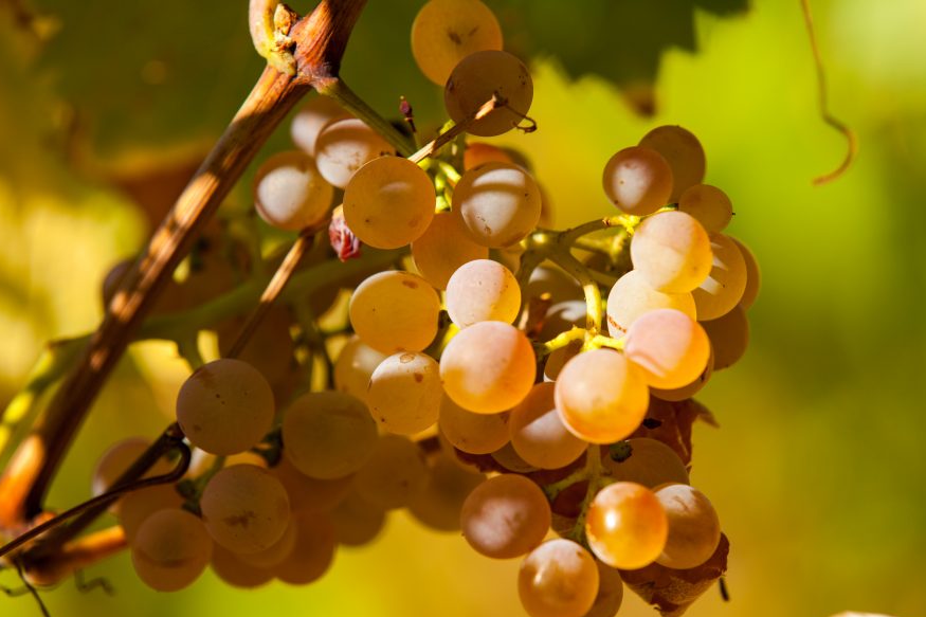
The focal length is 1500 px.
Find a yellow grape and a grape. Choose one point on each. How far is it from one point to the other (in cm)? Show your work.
Yellow grape: pixel (601, 396), depth ≈ 22.4 cm
Grape: pixel (488, 367), depth ≈ 23.3 cm
Gap in the image plane ≈ 1.7 cm
Depth gap = 23.3 - 22.4 = 0.9 cm
Total distance = sqrt(gap in the image plane^2 + depth gap^2) = sqrt(1.7^2 + 0.9^2) = 1.9 cm
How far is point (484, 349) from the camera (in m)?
0.233
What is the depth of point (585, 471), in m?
0.249
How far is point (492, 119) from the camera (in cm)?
25.3
